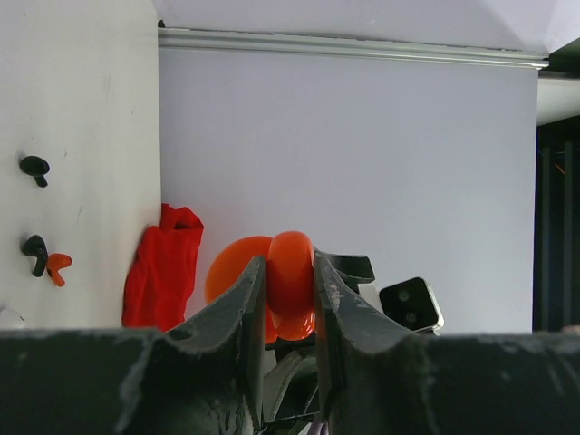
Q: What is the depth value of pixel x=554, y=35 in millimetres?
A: 799 mm
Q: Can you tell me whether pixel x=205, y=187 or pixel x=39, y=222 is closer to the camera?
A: pixel x=39, y=222
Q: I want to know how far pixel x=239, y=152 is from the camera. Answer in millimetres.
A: 782 mm
